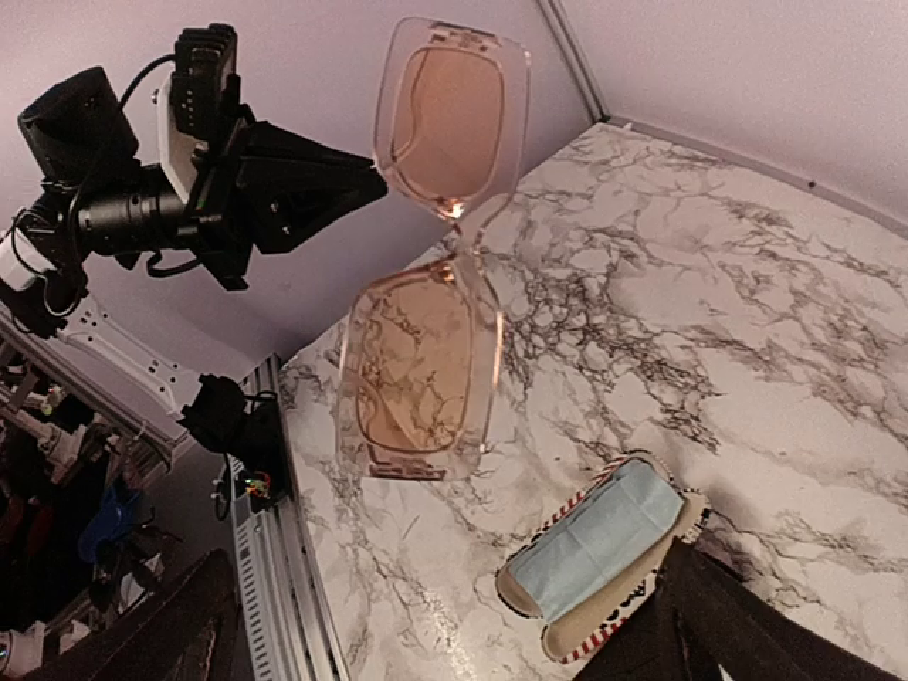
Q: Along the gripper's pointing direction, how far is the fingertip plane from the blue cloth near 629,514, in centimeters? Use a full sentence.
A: The blue cloth near 629,514 lies ahead of the gripper tips, along the gripper axis, by 18.7 cm.
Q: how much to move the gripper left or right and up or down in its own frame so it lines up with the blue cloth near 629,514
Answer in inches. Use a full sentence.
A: The in-plane displacement from the gripper axis to the blue cloth near 629,514 amounts to 5.6 in right and 7.3 in down.
